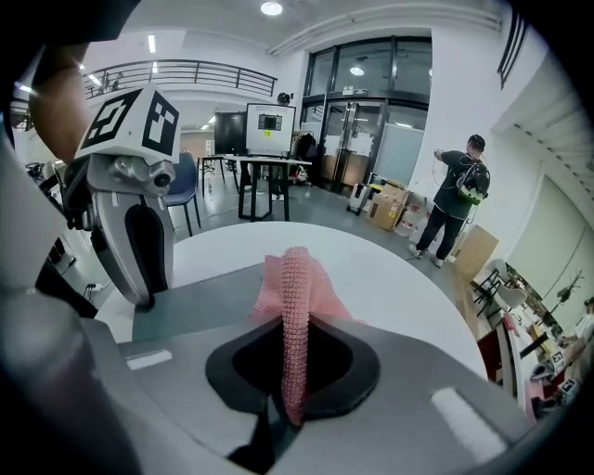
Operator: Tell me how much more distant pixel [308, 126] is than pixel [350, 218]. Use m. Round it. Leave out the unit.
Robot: 1.4
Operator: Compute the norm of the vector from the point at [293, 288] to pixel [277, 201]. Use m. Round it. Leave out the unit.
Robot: 2.5
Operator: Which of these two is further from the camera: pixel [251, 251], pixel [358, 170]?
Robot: pixel [358, 170]
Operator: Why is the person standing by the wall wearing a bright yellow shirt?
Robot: The shirt isn't bright yellow; the person standing by the wall is wearing dark clothes.
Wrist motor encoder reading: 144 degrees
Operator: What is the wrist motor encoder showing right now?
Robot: The wrist motor encoder is showing 144 degrees.
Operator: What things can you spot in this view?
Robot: I can see a pink textured cloth, a round white table, grippers, a blue chair, a screen on a dark table, cardboard boxes, glass doors and a person with a backpack.
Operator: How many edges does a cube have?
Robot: A cube has 12 edges.
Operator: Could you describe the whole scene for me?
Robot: A gripper is at a round white table with a piece of pink textured fabric between its jaws, and another gripper with black-and-white markers is on the left. Behind them is a bright indoor space with a screen on a dark-legged table, glass doors and a railing above. A person in dark clothes stands near a white wall on the right, close to some cardboard boxes.
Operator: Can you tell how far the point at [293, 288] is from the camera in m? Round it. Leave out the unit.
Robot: 0.1
